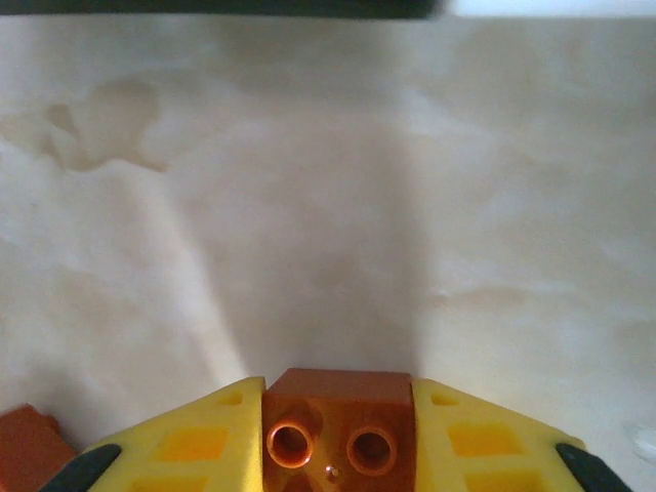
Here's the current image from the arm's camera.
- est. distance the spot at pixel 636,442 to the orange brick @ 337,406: 0.066 m
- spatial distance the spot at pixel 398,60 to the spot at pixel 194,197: 0.064 m
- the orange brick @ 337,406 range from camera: 0.078 m
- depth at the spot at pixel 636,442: 0.086 m
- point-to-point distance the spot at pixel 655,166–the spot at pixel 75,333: 0.156 m
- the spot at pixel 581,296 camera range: 0.088 m
